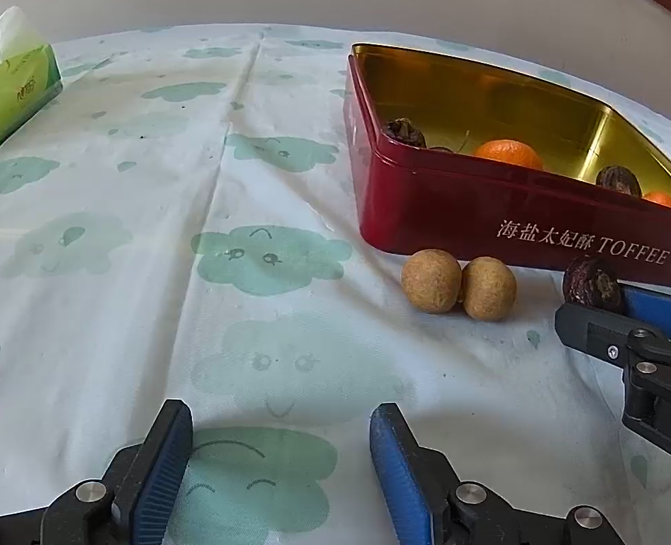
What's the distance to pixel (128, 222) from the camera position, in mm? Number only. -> 184
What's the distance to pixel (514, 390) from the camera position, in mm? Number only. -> 142
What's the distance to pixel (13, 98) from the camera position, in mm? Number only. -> 239
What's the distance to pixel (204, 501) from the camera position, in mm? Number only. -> 102
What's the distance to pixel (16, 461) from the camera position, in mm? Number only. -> 96
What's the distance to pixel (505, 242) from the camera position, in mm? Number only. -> 183
